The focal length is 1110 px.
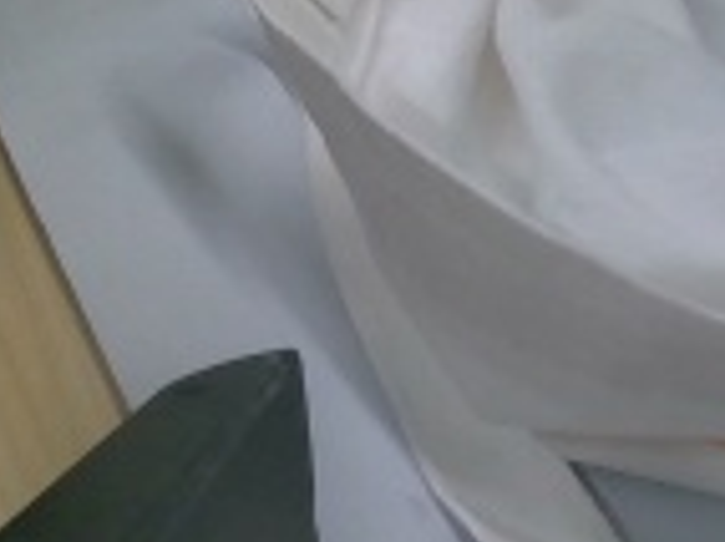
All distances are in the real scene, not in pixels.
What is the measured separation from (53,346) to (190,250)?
1.53 inches

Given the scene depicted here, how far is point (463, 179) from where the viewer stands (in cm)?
15.5

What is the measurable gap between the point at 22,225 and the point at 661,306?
22.5 cm

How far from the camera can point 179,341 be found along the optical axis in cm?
25.8

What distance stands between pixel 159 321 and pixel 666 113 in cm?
12.9

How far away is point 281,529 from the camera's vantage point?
0.312ft

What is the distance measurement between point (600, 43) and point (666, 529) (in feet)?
0.30

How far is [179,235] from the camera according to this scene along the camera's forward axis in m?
0.29

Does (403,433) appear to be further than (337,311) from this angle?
No

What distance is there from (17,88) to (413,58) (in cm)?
17.0

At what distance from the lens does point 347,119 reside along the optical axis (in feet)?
0.59

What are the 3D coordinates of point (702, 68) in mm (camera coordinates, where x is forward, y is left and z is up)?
(202, -64, 39)

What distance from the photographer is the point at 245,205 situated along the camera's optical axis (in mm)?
287

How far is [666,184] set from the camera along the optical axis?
17.0 centimetres

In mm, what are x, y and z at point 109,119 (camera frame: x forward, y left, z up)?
(338, 67, 42)

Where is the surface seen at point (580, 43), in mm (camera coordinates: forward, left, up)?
(207, -41, 43)

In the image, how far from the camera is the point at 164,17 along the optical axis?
14.72 inches

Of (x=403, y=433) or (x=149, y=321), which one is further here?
(x=149, y=321)

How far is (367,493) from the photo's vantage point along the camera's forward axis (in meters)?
0.21

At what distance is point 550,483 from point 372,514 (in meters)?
0.03
